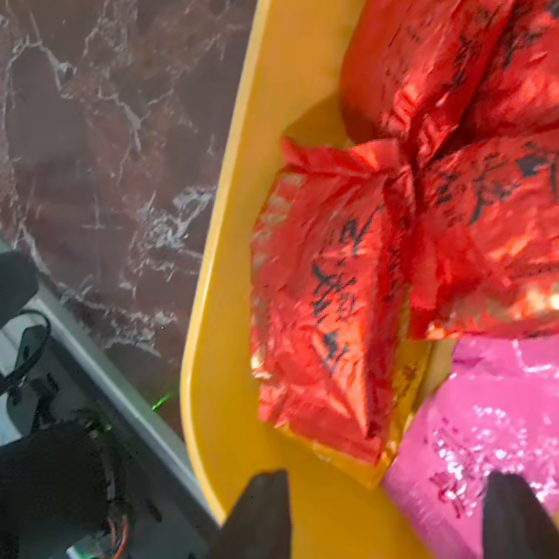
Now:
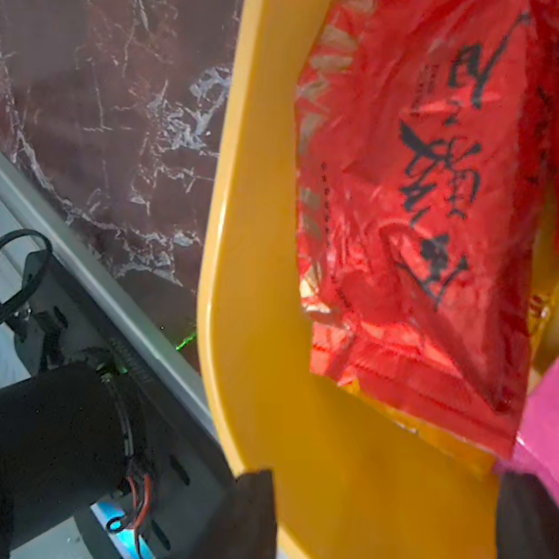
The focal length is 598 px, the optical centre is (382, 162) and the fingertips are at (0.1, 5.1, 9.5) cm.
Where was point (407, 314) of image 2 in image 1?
[318, 379]
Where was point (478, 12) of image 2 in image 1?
[358, 198]
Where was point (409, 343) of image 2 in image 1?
[320, 397]
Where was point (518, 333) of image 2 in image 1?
[384, 389]
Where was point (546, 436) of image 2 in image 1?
[413, 460]
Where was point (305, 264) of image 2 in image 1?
[255, 345]
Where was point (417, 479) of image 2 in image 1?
[331, 495]
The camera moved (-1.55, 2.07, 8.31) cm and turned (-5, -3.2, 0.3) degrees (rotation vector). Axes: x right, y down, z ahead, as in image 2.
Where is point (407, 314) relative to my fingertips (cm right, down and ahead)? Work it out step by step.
Match in image 1: (318, 379)
Lens distortion: small
With the camera's turn undone = (318, 379) rotated by (5, 3.2, -0.3) degrees = (354, 321)
Shift in x = 354 - 407 = -53 px
Pixels from centre = 354 - 382 = -28 px
Depth = (focal length * move right - pixels from centre * move ahead) / shift = (598 * (-1.55) - (-28) * 8.31) / (-53) = (-926.9 - (-232.68)) / (-53) = -694.22 / (-53) = 13.1 cm
Right of the camera ~ 0.6 cm
Down from the camera ~ 3.1 cm
Offset = (right, down, depth) - fingertips = (0.6, 3.1, 13.1) - (0.1, 5.1, 9.5) = (0.5, -2.0, 3.6) cm
Between the fingers? no
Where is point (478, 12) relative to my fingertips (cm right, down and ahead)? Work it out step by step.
Match in image 1: (358, 198)
Lens distortion: small, but non-square pixels can throw off triangulation
Depth by eye ~ 11.3 cm
Right of the camera ~ 1.8 cm
Down from the camera ~ -2.6 cm
Offset = (right, down, depth) - fingertips = (1.8, -2.6, 11.3) - (0.1, 5.1, 9.5) = (1.7, -7.7, 1.8) cm
Between the fingers? no
